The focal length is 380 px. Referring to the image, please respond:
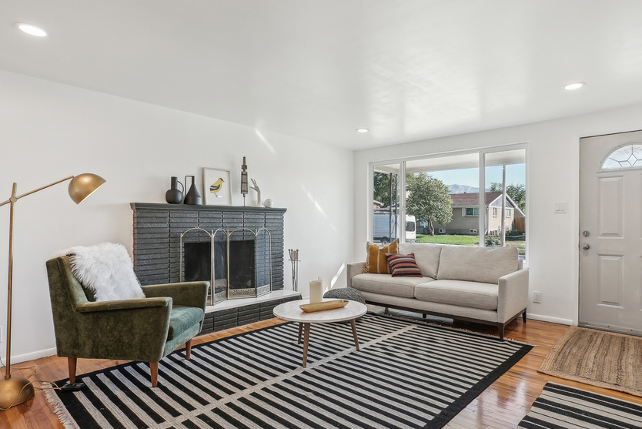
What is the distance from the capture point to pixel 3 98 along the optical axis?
316 centimetres

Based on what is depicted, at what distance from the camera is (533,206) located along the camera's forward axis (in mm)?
4322

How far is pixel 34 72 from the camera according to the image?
10.5 feet

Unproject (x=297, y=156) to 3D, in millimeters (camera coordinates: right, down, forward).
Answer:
(-313, -801, 5343)

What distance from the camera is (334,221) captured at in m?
5.88

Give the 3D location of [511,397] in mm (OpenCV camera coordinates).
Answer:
(1244, 1189, 2371)

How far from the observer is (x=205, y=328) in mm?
3857

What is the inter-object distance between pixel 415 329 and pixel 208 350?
2.05 m

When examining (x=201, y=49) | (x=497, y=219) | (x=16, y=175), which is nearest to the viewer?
(x=201, y=49)

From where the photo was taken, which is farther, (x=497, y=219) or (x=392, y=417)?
(x=497, y=219)

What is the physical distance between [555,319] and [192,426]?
389 centimetres

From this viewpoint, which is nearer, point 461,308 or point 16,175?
point 16,175

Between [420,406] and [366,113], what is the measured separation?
9.57ft

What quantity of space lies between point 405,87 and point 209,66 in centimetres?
161

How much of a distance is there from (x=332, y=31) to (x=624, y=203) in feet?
11.4

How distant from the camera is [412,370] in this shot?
2.81m

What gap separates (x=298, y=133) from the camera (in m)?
5.12

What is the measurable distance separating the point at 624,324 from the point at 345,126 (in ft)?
12.2

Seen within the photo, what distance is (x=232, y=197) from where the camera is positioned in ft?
15.1

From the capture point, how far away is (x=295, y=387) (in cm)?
257

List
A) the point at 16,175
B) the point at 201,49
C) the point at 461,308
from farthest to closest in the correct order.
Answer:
the point at 461,308 > the point at 16,175 > the point at 201,49

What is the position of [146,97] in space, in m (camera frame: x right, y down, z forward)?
(-1.64, -1.11, 3.76)
